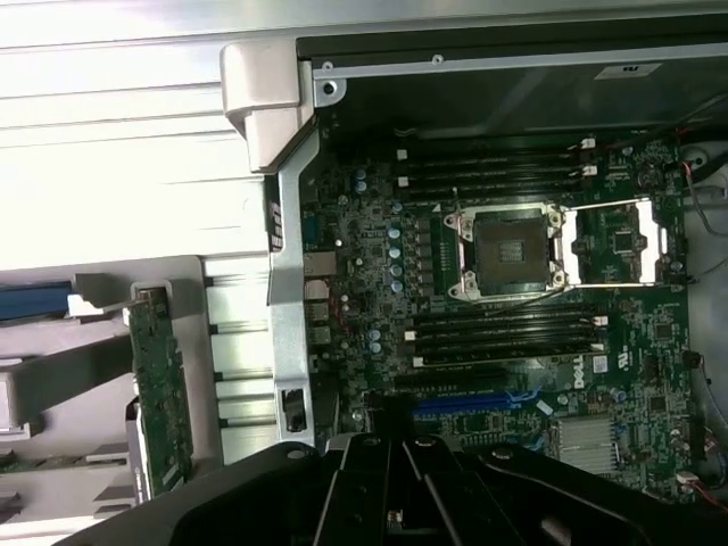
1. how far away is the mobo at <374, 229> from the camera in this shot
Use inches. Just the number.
13.7
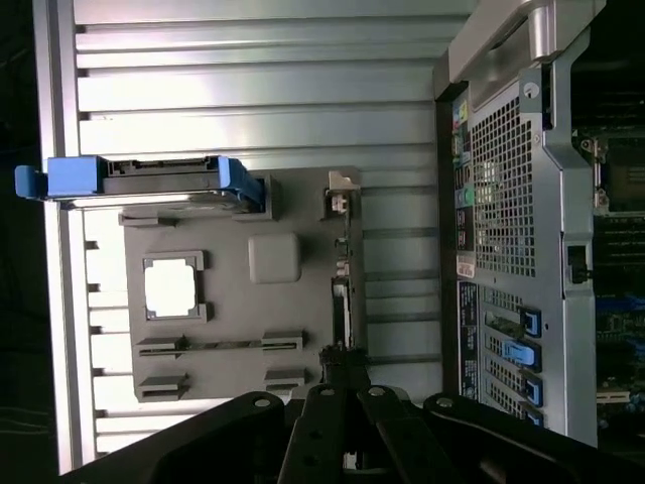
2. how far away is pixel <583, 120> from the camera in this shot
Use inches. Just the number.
13.7
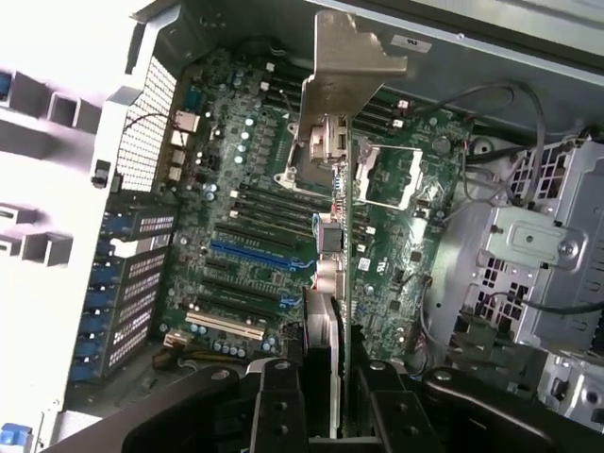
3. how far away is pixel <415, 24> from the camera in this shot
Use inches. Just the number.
9.8
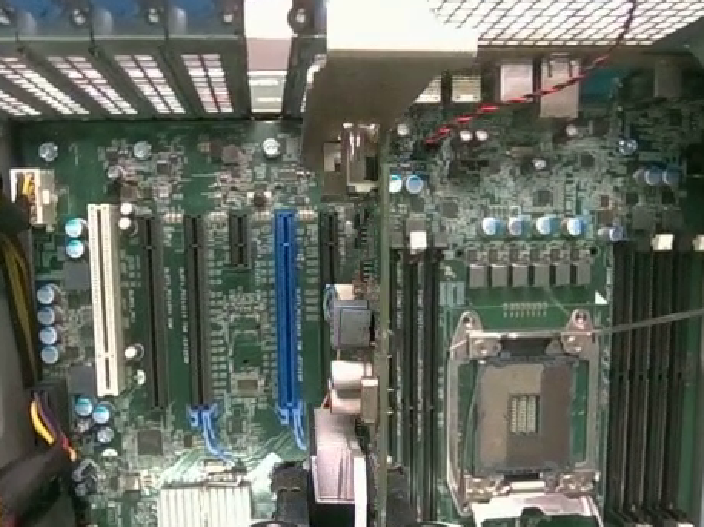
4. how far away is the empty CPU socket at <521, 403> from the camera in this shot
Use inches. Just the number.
11.7
